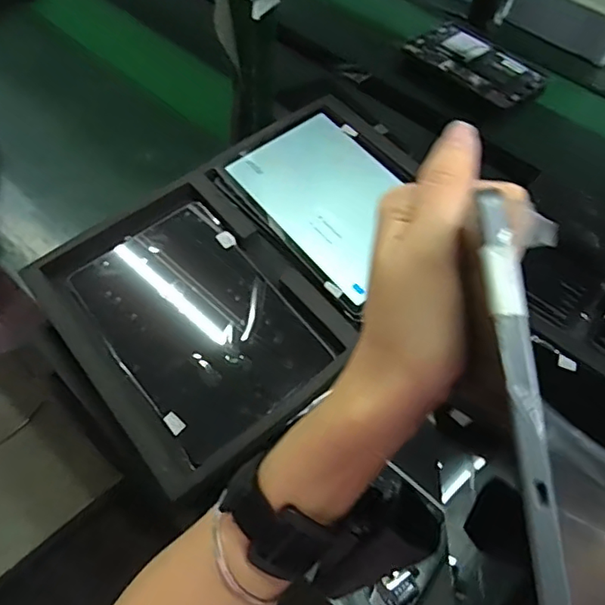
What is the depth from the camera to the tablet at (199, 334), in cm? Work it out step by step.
Edge pixels: (133, 235), (265, 415)
Physical span across the view: about 22.8 cm
Apparent span = sqrt((265 - 133)^2 + (415 - 235)^2) = 223 px
Focal length: about 540 px
Depth = focal length * physical span / apparent span = 540 * 22.8 / 223 = 55.2 cm
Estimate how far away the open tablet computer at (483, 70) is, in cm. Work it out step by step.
Edge pixels: (424, 32), (532, 98)
Physical span across the view: about 25.3 cm
Apparent span = sqrt((532 - 424)^2 + (98 - 32)^2) = 127 px
Depth = focal length * physical span / apparent span = 540 * 25.3 / 127 = 107.6 cm
